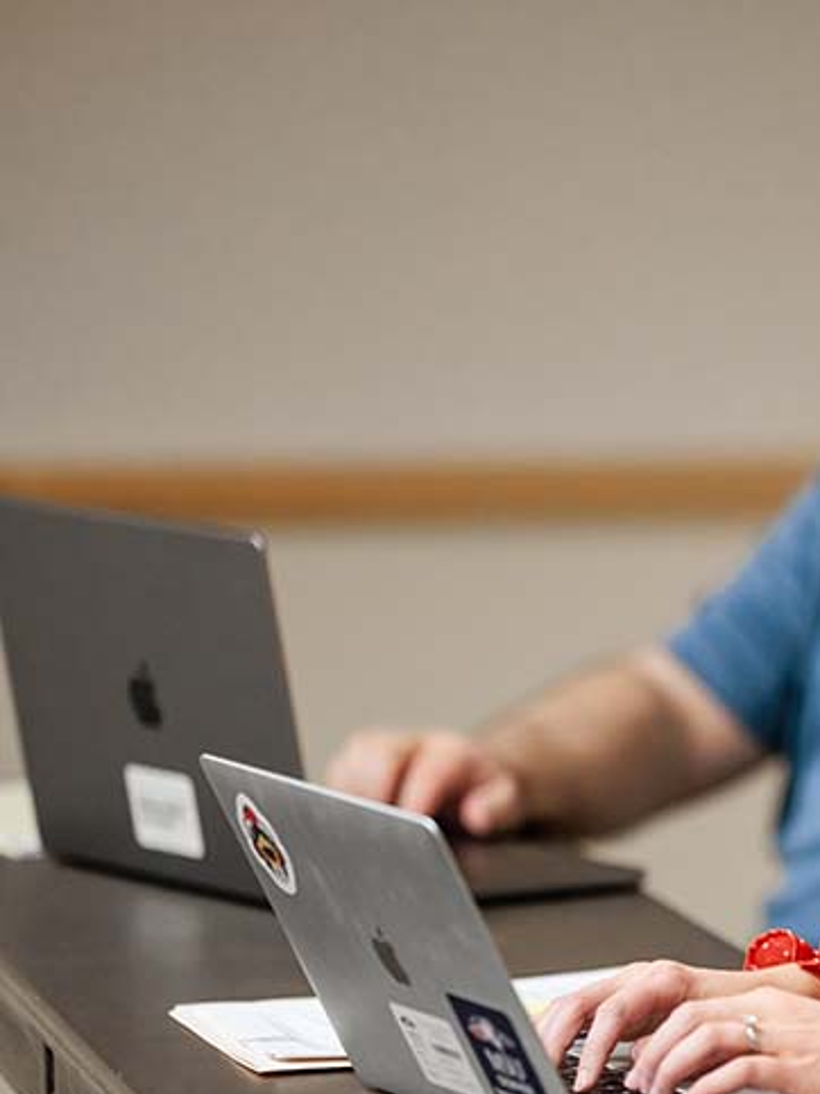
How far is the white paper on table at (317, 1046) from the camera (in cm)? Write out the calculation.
Endpoints: (169, 1012), (610, 976)
Real span ~ 25.0 cm
Span in the image = sqrt((610 - 169)**2 + (1012 - 976)**2) = 442 px
Focal length ~ 6570 px
Depth = focal length * real span / span in the image = 6570 * 25.0 / 442 = 371.6 cm
